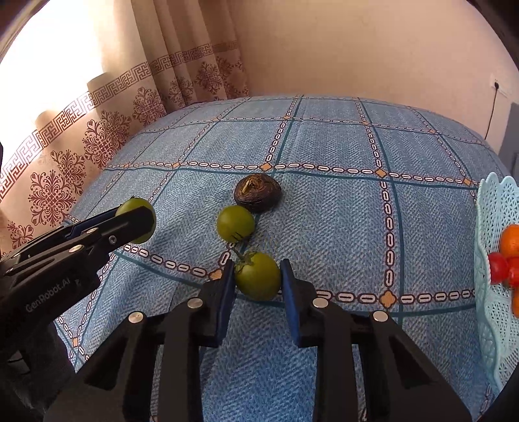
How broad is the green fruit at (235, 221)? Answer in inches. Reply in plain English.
A grasp on the green fruit at (235, 221) requires a jaw opening of about 1in.
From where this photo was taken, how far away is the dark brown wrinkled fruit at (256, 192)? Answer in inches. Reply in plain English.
Looking through the camera, the dark brown wrinkled fruit at (256, 192) is about 7in away.
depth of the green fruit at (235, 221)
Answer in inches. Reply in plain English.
The range from the camera to the green fruit at (235, 221) is 6in.
